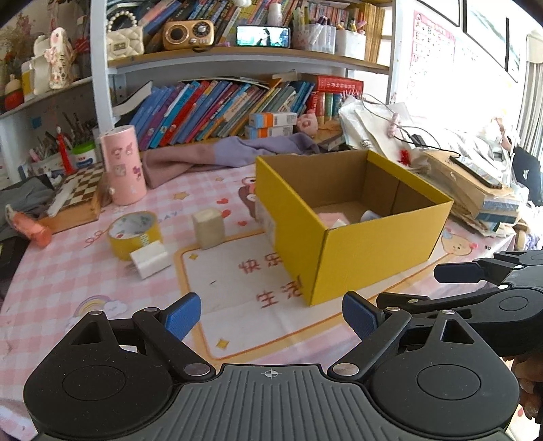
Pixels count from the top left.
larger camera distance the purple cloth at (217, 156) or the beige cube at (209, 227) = purple cloth
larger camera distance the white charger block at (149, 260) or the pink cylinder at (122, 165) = pink cylinder
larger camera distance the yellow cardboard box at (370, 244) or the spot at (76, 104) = spot at (76, 104)
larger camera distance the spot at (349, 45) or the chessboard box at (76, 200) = spot at (349, 45)
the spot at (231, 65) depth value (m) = 0.733
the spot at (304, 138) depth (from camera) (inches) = 28.8
